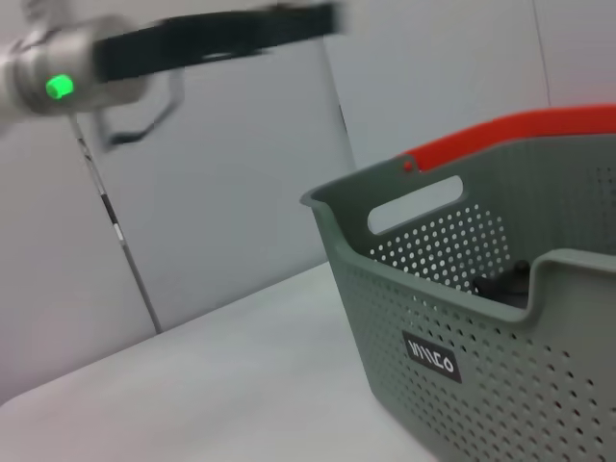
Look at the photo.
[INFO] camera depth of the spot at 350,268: 428mm
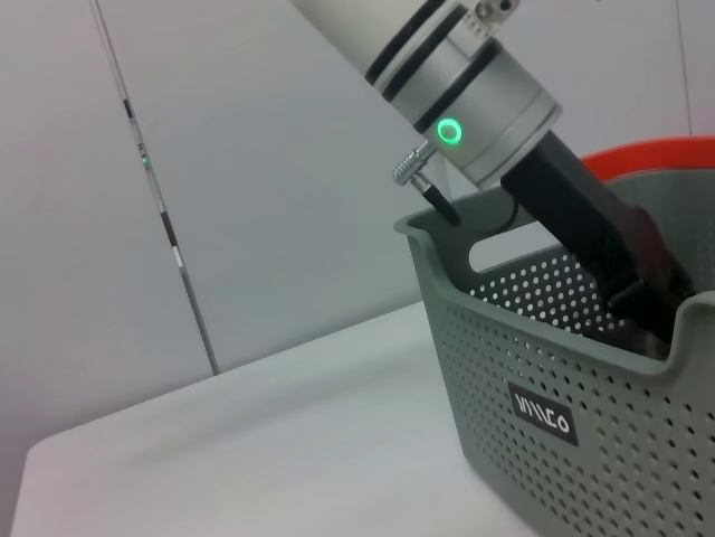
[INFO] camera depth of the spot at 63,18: 741mm
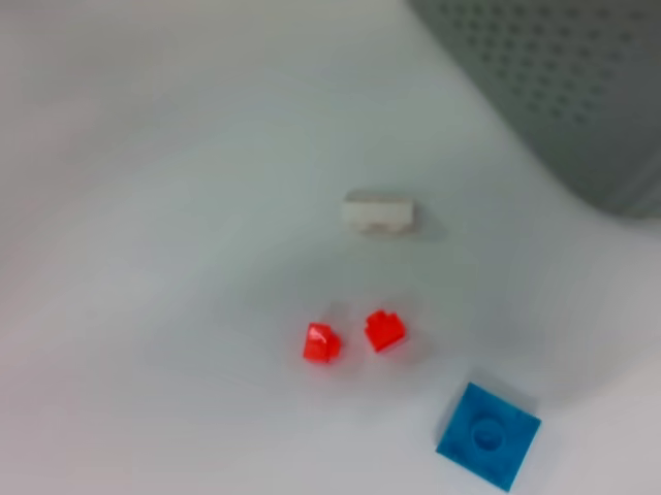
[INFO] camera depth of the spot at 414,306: 292mm
